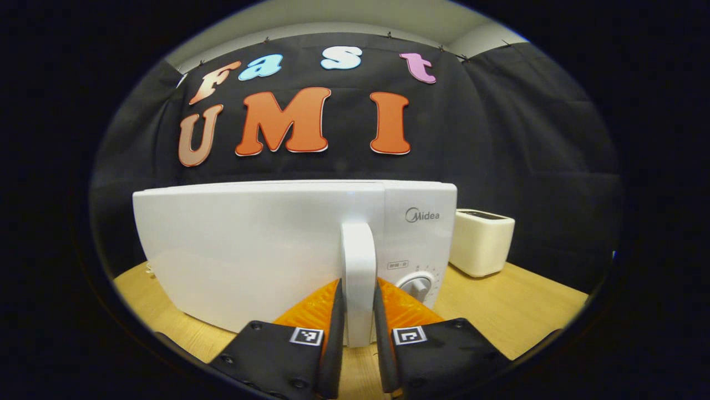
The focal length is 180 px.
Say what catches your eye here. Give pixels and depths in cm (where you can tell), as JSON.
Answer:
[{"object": "white microwave", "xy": [249, 244], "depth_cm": 12.1}, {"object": "cream toaster", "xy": [481, 242], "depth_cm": 29.2}, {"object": "wooden table", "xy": [498, 300]}]

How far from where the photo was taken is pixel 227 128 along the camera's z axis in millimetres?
542

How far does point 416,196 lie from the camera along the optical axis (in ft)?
0.47

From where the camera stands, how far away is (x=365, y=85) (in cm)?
61.3

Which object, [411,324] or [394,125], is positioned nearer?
[411,324]

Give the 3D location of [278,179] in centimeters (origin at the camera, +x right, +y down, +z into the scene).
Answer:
(-28.5, -10.0, 61.7)

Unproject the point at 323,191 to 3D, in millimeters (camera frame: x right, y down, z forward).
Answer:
(-22, -9, 128)

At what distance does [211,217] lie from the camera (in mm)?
114

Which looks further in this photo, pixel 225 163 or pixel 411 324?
pixel 225 163

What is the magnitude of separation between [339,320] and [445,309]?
0.26 metres

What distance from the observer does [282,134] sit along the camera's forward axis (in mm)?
590

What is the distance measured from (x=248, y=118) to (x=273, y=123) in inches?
4.96

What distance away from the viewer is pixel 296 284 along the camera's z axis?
128mm

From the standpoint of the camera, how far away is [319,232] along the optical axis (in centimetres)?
12.9

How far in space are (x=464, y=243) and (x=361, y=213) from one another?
0.34 metres

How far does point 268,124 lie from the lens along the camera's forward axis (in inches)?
22.58

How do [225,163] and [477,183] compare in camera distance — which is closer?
[225,163]

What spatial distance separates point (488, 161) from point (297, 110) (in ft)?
3.09
